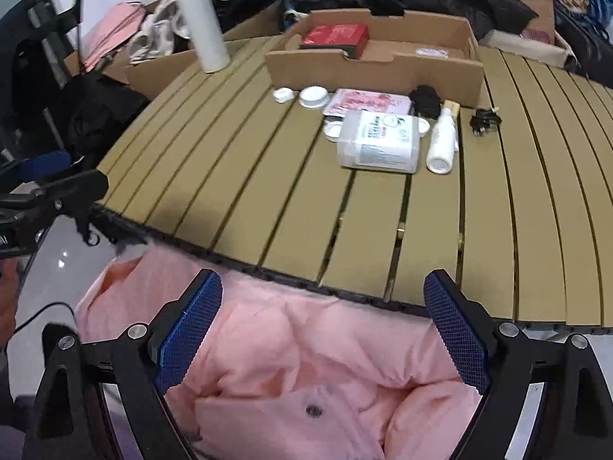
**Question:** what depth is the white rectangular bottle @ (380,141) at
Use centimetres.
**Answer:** 26.9 cm

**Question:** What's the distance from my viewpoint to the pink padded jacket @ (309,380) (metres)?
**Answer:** 0.156 m

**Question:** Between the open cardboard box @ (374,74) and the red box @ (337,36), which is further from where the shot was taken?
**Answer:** The red box

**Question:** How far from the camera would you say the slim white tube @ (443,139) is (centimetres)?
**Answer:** 27.9 cm

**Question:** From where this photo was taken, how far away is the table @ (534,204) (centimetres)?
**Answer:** 24.3 cm

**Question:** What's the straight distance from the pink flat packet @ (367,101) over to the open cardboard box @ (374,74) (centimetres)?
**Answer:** 4.1 cm

